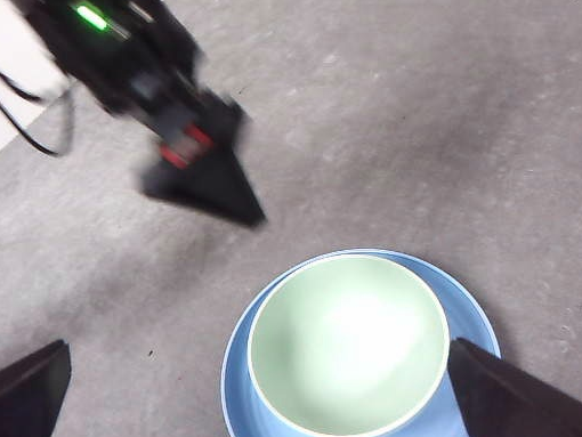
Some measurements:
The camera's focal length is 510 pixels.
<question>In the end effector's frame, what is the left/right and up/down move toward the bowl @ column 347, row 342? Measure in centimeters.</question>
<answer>6.8cm right, then 15.2cm down</answer>
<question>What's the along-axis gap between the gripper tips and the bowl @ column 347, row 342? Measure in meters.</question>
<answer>0.237m</answer>
